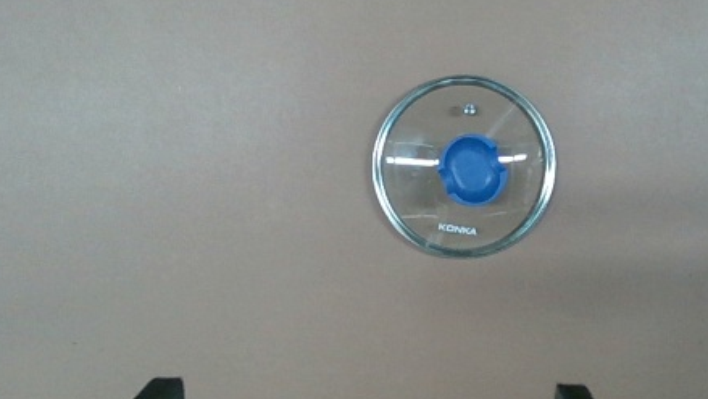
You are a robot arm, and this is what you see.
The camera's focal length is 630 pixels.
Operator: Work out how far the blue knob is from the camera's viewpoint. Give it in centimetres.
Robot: 54 cm.
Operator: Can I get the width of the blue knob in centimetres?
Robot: 5 cm.
